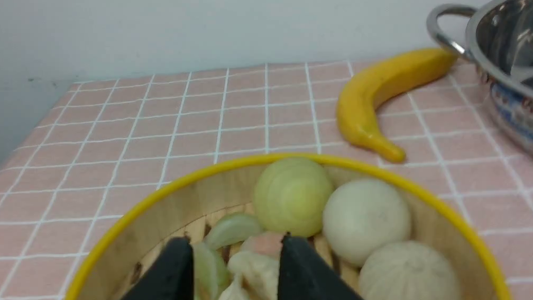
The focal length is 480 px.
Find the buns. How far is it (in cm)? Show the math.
Location: (364, 218)
Edges: (327, 239), (402, 196)
Apparent span = √((402 − 327)² + (239 − 196)²) = 86 px
Actual span ≈ 5.4 cm
Distance from the camera = focal length × actual span / apparent span = 480 × 5.4 / 86 = 30.1 cm
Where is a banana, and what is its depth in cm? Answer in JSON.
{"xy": [377, 94], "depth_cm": 46.6}
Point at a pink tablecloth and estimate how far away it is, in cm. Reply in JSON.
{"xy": [202, 115], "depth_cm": 52.6}
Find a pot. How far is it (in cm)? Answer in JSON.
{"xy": [510, 36], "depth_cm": 46.4}
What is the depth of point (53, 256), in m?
0.372
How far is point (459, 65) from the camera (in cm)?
52.4
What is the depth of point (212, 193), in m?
0.367
